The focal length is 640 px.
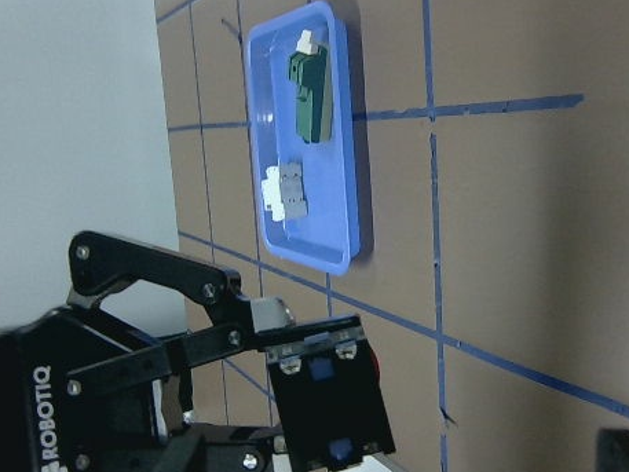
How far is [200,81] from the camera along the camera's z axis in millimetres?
1219

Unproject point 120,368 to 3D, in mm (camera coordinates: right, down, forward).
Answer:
(-67, 46, 228)

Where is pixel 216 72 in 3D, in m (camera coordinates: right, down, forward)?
(-0.173, -0.291, 1.140)

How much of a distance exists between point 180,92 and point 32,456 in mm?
1179

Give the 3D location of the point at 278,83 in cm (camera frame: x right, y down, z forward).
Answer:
(-5.2, -22.2, 92.6)

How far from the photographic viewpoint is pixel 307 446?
0.193 m

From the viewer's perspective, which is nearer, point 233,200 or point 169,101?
point 233,200

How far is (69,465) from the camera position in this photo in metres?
0.226

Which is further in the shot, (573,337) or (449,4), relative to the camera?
(449,4)

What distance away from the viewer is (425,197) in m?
0.662

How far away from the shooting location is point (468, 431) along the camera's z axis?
2.160 feet

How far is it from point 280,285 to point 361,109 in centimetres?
37.9

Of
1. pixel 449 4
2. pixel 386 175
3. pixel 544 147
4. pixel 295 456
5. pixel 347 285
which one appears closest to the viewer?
pixel 295 456

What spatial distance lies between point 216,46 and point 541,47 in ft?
2.417

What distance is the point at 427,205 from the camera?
0.662 m

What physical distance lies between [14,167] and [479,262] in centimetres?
156.9

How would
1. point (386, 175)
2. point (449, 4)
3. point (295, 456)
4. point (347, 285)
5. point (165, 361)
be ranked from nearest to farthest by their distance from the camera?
point (295, 456) < point (165, 361) < point (449, 4) < point (386, 175) < point (347, 285)

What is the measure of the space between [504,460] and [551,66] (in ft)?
1.217

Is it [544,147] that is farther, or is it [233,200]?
[233,200]

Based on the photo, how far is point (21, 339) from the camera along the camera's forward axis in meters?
0.230

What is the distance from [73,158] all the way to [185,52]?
0.746 metres

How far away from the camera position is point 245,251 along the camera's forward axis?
3.751ft

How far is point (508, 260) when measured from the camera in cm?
57.0
